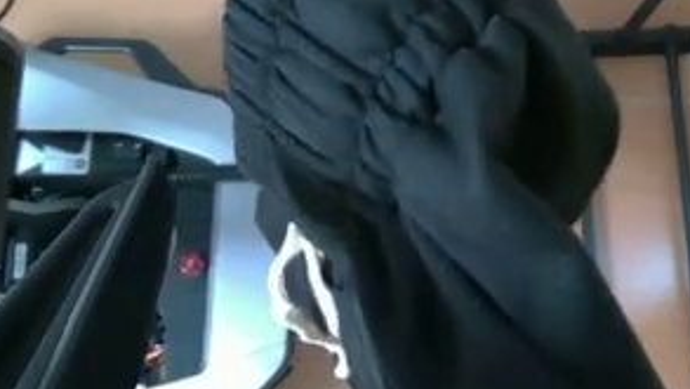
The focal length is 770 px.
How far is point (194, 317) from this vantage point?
0.936 m

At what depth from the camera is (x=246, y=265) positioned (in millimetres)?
942

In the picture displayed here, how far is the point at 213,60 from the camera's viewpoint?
126.7cm

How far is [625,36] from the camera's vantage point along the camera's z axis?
119.1cm

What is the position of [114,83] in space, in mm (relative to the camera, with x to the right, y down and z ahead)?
(-294, -141, 1000)

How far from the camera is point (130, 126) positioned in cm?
98.5

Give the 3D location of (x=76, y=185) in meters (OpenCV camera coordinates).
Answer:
(-0.345, -0.011, 1.003)

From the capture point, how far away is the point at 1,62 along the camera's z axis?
492 mm

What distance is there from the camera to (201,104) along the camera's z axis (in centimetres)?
99.1

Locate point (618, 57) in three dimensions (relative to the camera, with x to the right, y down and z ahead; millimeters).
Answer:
(441, -219, 1201)

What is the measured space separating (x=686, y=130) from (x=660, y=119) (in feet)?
0.143

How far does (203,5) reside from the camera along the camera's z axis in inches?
50.69

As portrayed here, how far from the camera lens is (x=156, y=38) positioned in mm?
1282
